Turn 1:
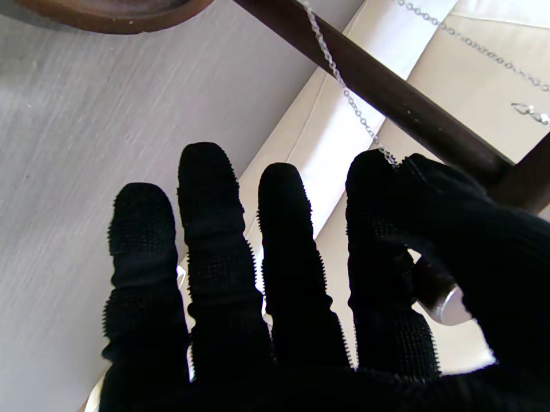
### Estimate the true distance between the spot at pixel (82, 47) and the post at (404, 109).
136 millimeters

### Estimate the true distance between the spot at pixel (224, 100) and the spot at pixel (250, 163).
141 millimeters

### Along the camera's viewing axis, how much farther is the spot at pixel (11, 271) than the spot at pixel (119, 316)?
104 millimeters

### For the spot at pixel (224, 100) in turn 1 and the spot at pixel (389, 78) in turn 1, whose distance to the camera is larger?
the spot at pixel (224, 100) in turn 1

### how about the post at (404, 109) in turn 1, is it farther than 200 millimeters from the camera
nope

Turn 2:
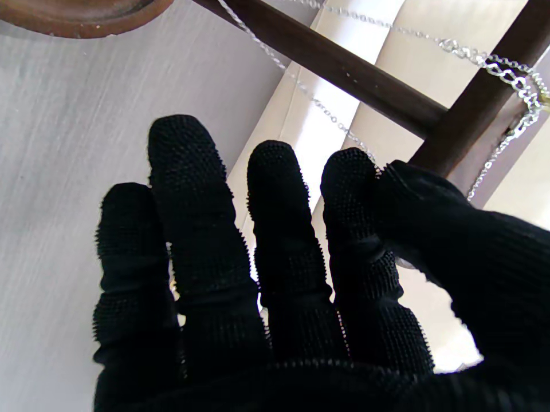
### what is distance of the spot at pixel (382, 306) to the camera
97 millimeters

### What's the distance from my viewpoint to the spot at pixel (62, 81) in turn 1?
137 millimeters

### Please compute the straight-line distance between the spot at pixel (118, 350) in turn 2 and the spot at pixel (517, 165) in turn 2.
324 millimeters

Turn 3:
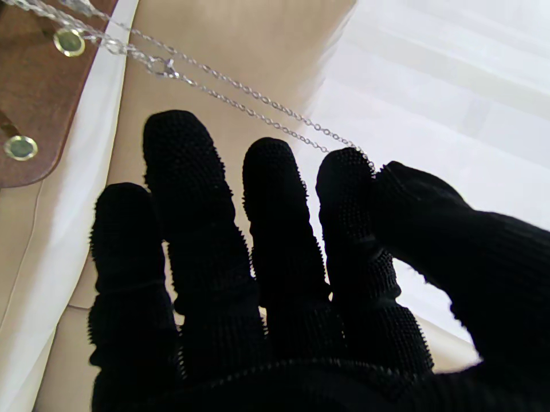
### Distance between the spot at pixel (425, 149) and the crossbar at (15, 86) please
313 millimeters

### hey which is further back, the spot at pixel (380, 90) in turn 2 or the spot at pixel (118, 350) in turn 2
the spot at pixel (380, 90) in turn 2

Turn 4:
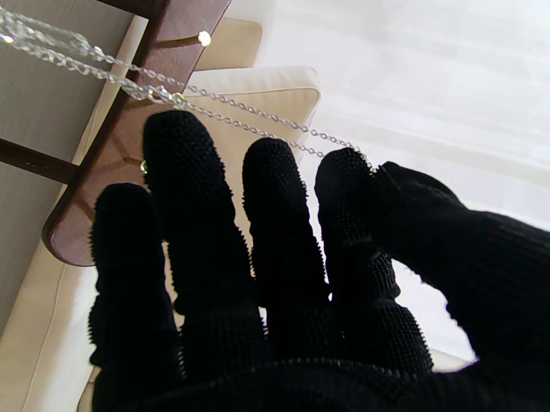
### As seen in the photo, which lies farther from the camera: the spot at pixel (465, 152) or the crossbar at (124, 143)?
the spot at pixel (465, 152)

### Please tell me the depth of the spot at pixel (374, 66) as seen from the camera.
395 millimeters

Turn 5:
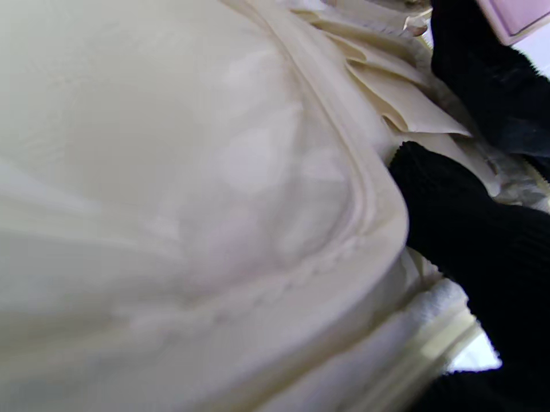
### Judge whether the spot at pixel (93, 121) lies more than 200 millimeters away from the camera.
nope

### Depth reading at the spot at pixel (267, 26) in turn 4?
412 millimeters

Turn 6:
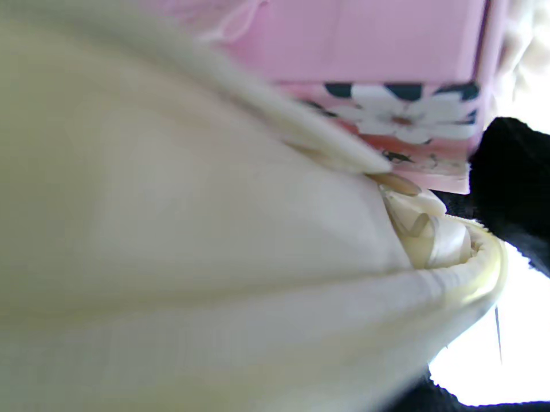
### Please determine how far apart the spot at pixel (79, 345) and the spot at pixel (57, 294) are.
10 millimeters

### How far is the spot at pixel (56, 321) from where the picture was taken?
55 millimeters

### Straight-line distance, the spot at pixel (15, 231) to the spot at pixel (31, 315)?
15 millimeters

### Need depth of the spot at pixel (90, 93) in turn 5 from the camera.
76 millimeters

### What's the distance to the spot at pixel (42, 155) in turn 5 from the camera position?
68 millimeters

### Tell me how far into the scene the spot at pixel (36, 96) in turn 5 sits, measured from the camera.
71 millimeters

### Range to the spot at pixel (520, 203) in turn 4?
369 millimeters

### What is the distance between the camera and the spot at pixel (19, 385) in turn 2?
297 millimeters

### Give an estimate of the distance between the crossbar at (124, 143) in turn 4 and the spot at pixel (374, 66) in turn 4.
322 millimeters

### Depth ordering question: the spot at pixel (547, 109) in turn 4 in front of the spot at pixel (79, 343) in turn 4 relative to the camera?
yep

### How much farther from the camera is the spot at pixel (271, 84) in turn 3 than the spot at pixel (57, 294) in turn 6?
266 millimeters

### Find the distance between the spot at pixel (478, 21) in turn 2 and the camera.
271 millimeters

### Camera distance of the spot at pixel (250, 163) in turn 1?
382 millimeters

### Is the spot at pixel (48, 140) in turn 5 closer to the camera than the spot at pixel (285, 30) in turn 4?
yep

